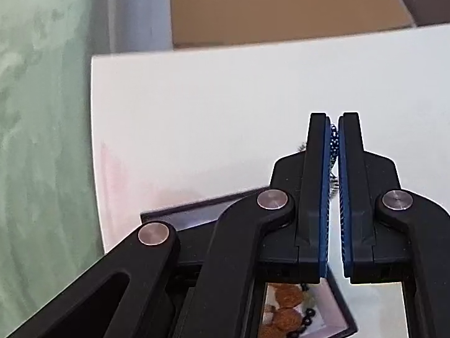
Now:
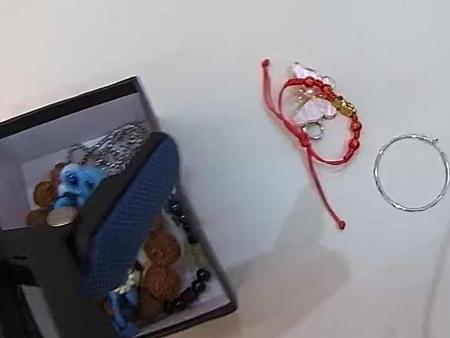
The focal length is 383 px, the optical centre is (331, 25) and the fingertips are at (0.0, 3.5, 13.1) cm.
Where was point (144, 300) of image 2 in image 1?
[274, 333]
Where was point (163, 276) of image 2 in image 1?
[290, 315]
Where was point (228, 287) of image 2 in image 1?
[347, 314]
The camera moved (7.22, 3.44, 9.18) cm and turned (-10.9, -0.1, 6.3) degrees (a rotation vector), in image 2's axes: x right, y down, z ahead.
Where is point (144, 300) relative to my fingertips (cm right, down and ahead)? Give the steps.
Same point in image 1: (274, 333)
Lens distortion: too large to triangulate
Depth by eye ~ 13.0 cm
Right of the camera ~ -8.9 cm
Down from the camera ~ 13.0 cm
Offset = (right, down, depth) - fingertips = (-8.9, 13.0, 13.0) - (0.0, 3.5, 13.1) = (-8.9, 9.5, -0.1) cm
If I closed now, would that point be between the fingertips? no
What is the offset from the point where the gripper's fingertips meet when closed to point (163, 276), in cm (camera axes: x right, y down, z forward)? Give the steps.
Same point in image 1: (290, 315)
Lens distortion: too large to triangulate
Depth by eye ~ 13.9 cm
Right of the camera ~ -7.9 cm
Down from the camera ~ 11.9 cm
Offset = (right, down, depth) - fingertips = (-7.9, 11.9, 13.9) - (0.0, 3.5, 13.1) = (-7.9, 8.4, 0.8) cm
If I closed now, would that point be between the fingertips? no
